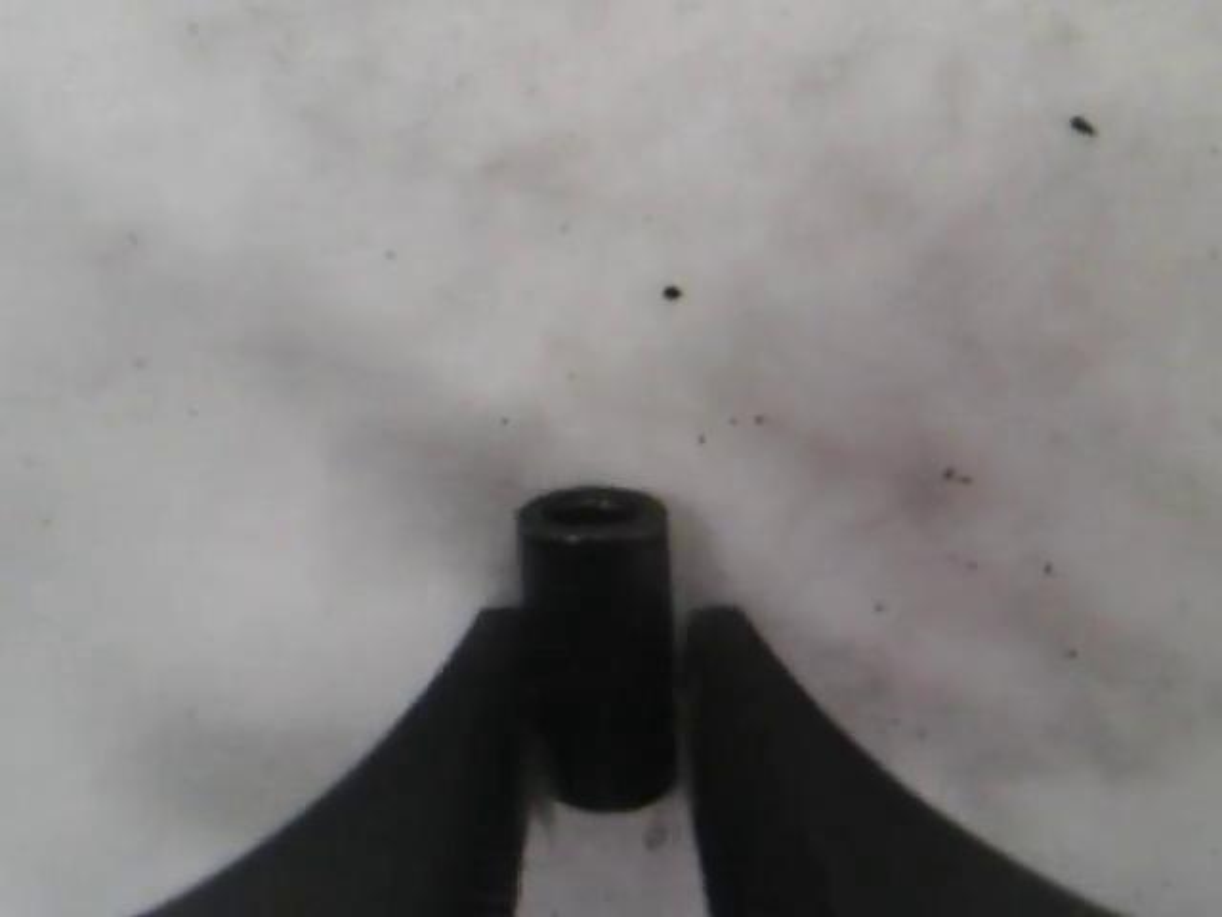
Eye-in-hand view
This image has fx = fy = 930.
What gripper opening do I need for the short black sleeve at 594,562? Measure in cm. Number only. 1.6
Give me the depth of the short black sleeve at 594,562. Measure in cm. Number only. 10.3
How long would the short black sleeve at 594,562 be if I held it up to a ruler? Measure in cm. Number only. 3.7
